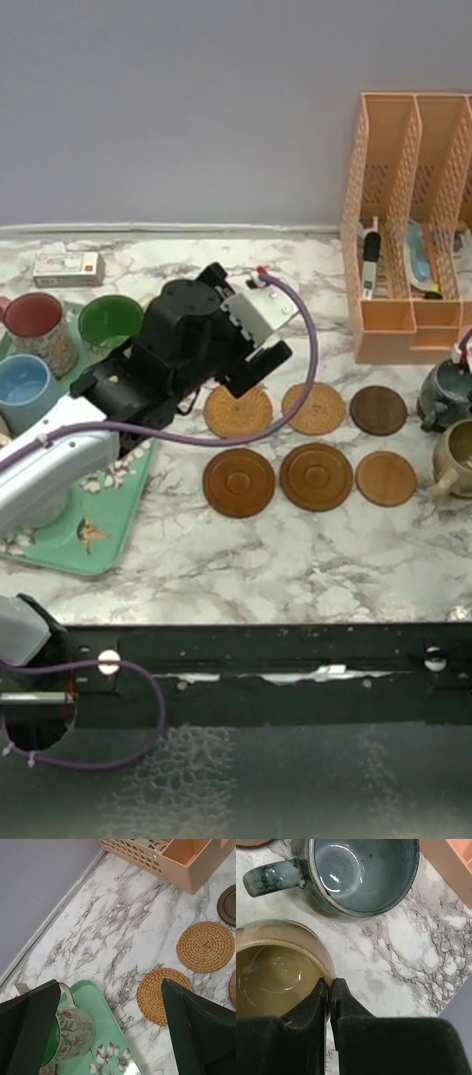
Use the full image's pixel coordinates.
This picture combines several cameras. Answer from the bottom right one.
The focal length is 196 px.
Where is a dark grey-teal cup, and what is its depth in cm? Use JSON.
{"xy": [362, 872], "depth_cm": 20.5}
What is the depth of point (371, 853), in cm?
19.2
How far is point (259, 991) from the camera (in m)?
0.171
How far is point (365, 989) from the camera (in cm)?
26.6
